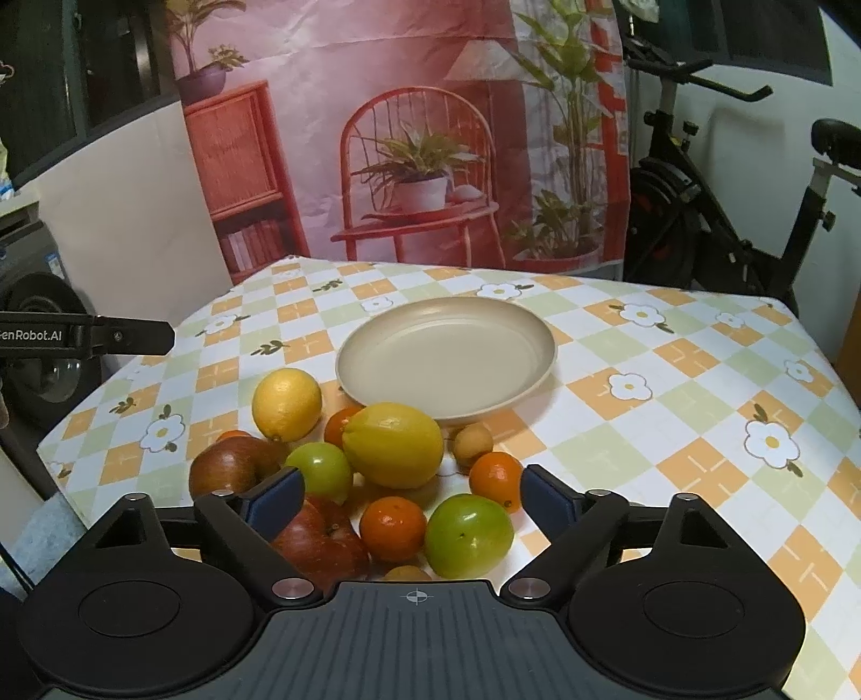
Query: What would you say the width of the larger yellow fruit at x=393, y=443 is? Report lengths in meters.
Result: 0.064 m
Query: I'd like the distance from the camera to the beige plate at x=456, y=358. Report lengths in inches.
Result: 14.8 in
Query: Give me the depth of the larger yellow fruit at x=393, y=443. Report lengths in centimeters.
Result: 23.9 cm
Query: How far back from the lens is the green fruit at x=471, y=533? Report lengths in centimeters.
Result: 18.5 cm
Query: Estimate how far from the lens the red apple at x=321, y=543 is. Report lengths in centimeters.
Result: 18.3 cm
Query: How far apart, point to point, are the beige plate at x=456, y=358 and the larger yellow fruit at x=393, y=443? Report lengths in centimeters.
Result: 15.7 cm
